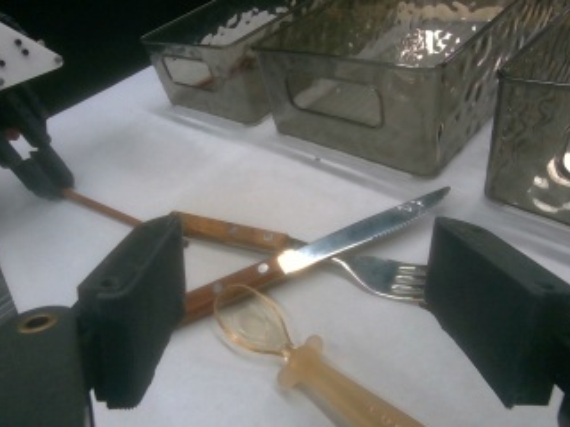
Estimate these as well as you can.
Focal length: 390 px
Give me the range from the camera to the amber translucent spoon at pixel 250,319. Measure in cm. ~20.6 centimetres
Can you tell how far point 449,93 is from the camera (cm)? ~22.5 centimetres
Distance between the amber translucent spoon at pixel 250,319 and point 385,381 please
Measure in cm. ~7.4 centimetres
